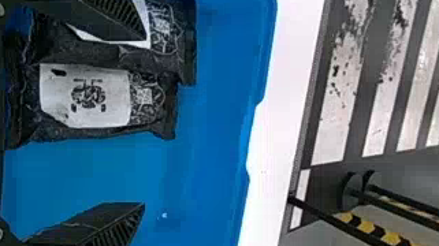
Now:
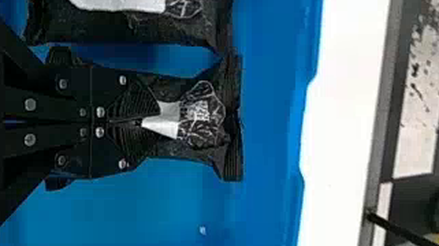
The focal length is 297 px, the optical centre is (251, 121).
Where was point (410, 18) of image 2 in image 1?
[335, 24]
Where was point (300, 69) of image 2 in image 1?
[251, 96]
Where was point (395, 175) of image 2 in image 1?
[313, 163]
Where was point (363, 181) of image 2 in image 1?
[289, 170]
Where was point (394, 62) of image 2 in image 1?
[319, 59]
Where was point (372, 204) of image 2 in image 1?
[293, 188]
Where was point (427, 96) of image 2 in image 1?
[343, 94]
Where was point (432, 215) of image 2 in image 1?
[340, 196]
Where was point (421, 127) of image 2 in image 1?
[337, 122]
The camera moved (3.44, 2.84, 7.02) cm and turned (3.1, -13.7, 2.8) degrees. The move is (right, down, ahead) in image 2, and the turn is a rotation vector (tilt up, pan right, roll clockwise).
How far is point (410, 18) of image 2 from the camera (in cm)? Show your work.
In image 1: (335, 24)
Lens distortion: small
Corrected for the turn = (335, 24) rotated by (-3.1, 13.7, -2.8) degrees = (411, 27)
Disparity in y = 27 - 18 = 9 px, too small to triangulate
Estimated depth ≈ 157.9 cm
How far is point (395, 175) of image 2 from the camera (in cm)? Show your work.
In image 1: (313, 163)
Lens distortion: small
Corrected for the turn = (313, 163) rotated by (-3.1, 13.7, -2.8) degrees = (396, 179)
Disparity in y = 179 - 175 = 4 px, too small to triangulate
Estimated depth ≈ 172.1 cm
